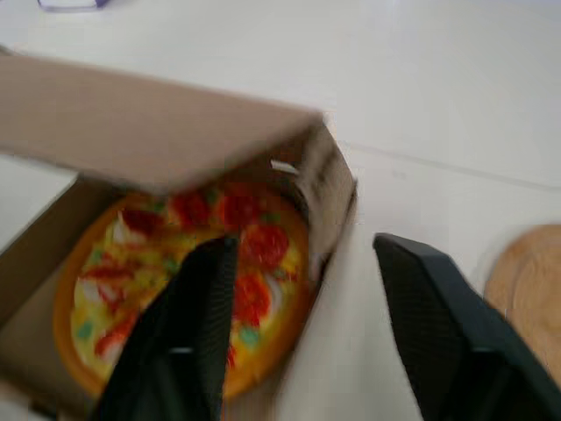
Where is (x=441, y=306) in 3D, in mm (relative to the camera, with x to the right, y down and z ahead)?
(29, 17, 63)

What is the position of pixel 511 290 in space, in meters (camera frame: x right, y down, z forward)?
(0.155, 0.054, 0.229)

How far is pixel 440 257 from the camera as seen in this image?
0.076m

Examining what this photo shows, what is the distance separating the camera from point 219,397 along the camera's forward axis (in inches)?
2.95

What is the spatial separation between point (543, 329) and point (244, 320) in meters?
0.188

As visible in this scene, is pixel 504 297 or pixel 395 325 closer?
pixel 395 325

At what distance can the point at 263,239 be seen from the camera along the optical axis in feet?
0.769

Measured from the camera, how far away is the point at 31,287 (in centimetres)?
24.7

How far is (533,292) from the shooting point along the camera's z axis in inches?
8.99

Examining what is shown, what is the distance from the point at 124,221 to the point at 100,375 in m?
0.101

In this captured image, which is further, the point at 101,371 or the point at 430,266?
the point at 101,371

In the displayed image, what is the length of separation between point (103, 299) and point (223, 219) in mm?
93

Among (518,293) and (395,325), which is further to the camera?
(518,293)

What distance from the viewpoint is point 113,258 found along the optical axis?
0.765 feet

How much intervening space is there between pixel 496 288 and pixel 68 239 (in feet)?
1.020

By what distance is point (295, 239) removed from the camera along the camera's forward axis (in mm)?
236

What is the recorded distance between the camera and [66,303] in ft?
0.727

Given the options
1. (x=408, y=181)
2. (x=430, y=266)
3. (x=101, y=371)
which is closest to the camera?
(x=430, y=266)

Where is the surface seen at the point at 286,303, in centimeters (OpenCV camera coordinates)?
(0.3, 5.6, 21.0)

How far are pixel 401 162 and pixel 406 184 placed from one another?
0.085ft

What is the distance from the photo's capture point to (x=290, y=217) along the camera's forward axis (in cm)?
24.7

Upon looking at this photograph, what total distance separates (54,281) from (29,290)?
0.016 m

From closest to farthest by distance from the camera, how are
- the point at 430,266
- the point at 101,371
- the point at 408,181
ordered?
the point at 430,266 → the point at 101,371 → the point at 408,181
